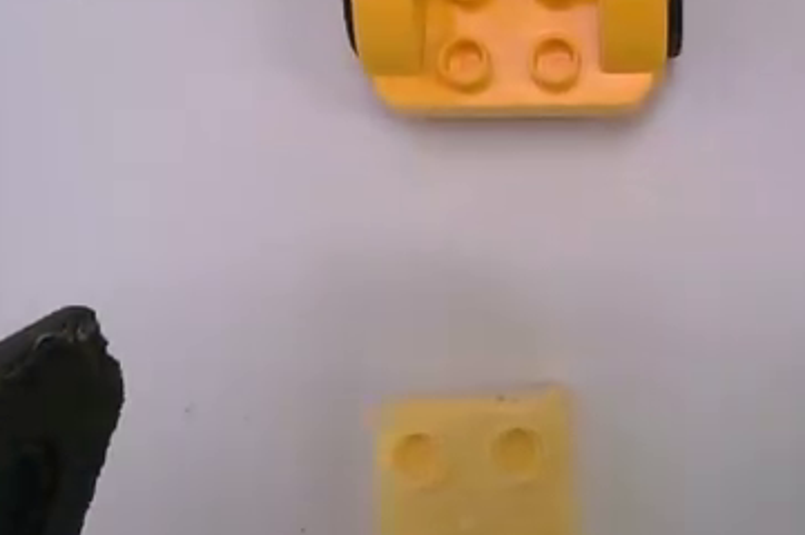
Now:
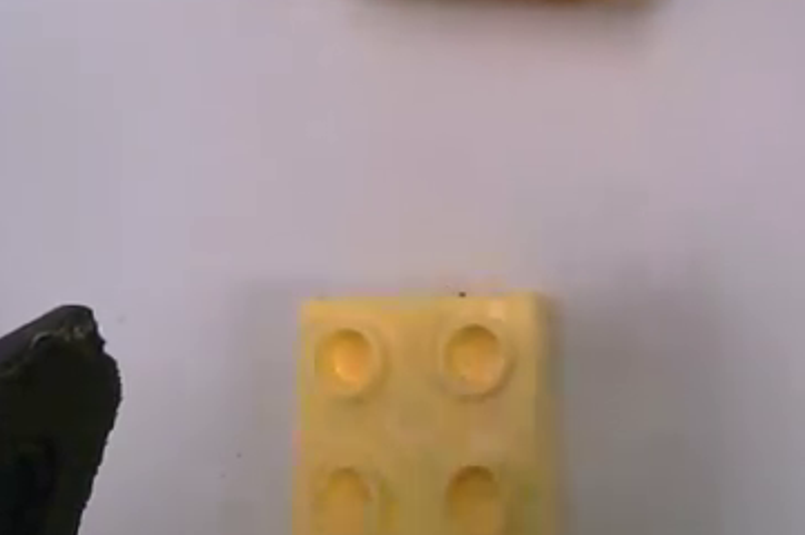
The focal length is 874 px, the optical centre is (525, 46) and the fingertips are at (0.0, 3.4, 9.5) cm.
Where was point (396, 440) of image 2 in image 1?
[459, 523]
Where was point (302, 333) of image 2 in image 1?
[376, 438]
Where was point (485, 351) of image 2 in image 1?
[525, 448]
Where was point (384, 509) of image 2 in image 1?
out of view
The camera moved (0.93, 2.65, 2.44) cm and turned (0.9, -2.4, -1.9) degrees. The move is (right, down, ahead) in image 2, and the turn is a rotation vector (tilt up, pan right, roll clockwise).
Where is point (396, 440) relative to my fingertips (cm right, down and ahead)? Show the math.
Same point in image 1: (459, 523)
Lens distortion: small
Corrected for the turn = (459, 523) rotated by (-0.9, 2.4, 1.9) degrees = (479, 538)
Shift in y = 538 − 440 = 98 px
Pixels from centre = 538 − 46 = 492 px
Depth = (focal length × move down − pixels from centre × move ahead) / shift = (874 × 2.65 − 492 × 2.44) / 98 = (2316.1 − 1200.48) / 98 = 1115.62 / 98 = 11.4 cm
Right of the camera = (x − centre x) × depth / focal length = (396 − 525) × 11.4 / 874 = -1.7 cm
Down from the camera = (y − centre y) × depth / focal length = (440 − 46) × 11.4 / 874 = 5.1 cm
Offset = (right, down, depth) − fingertips = (-1.7, 5.1, 11.4) − (0.0, 3.4, 9.5) = (-1.7, 1.7, 1.9) cm
If I closed now, would that point be between the fingertips? no
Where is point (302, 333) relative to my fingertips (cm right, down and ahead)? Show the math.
Same point in image 1: (376, 438)
Lens distortion: small
Corrected for the turn = (376, 438) rotated by (-0.9, 2.4, 1.9) degrees = (399, 447)
Shift in y = 447 − 333 = 114 px
Pixels from centre = 447 − 46 = 401 px
Depth = (focal length × move down − pixels from centre × move ahead) / shift = (874 × 2.65 − 401 × 2.44) / 114 = (2316.1 − 978.44) / 114 = 1337.66 / 114 = 11.7 cm
Right of the camera = (x − centre x) × depth / focal length = (302 − 525) × 11.7 / 874 = -3.0 cm
Down from the camera = (y − centre y) × depth / focal length = (333 − 46) × 11.7 / 874 = 3.8 cm
Offset = (right, down, depth) − fingertips = (-3.0, 3.8, 11.7) − (0.0, 3.4, 9.5) = (-3.0, 0.4, 2.2) cm
If I closed now, would that point be between the fingertips? no
